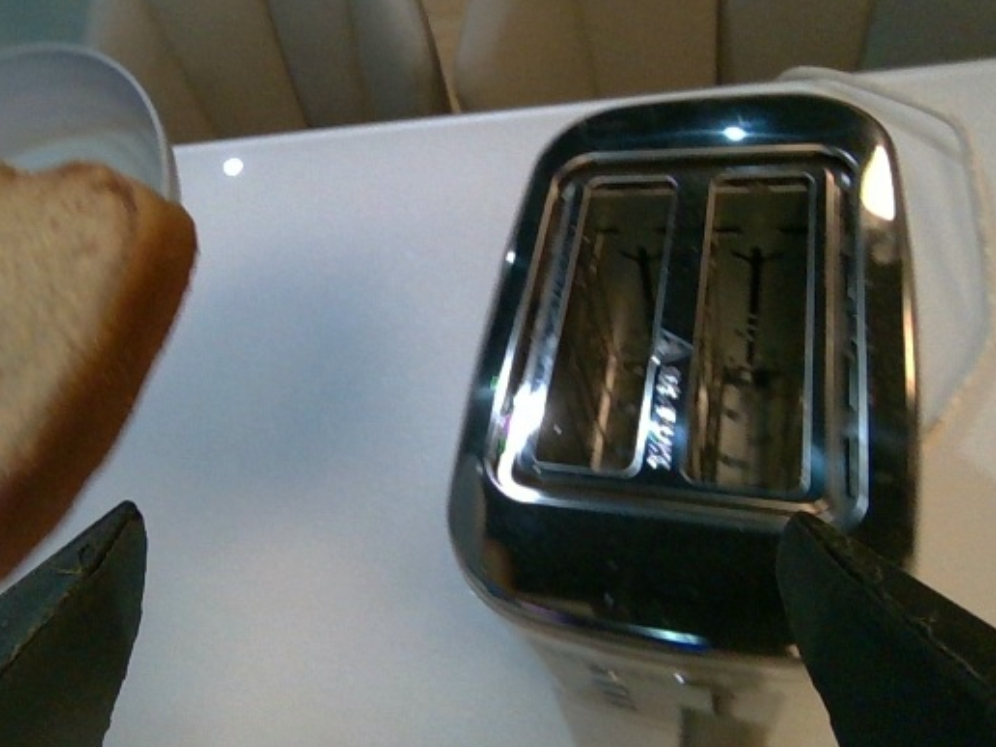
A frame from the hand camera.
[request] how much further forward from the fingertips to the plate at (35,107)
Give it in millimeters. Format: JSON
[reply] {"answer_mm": 222}
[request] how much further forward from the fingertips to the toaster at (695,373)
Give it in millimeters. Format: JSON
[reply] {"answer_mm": 165}
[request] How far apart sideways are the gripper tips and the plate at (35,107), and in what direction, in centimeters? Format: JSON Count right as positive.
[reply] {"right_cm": -14.6}
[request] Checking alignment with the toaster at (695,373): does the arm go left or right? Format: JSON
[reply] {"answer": "right"}
